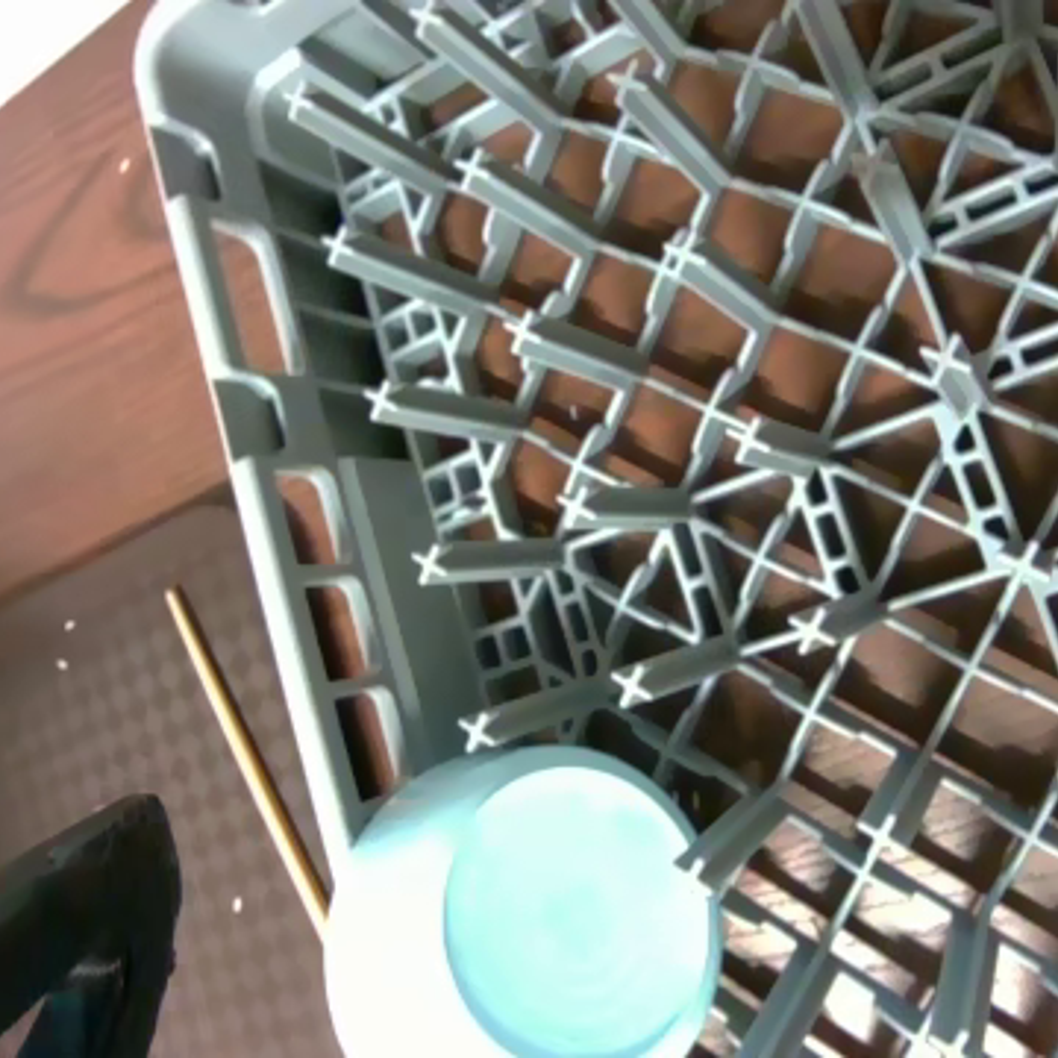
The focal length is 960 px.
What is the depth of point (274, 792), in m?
0.415
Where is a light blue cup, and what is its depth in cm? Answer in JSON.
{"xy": [524, 938], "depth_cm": 25.5}
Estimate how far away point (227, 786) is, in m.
0.427
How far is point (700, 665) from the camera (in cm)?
29.3
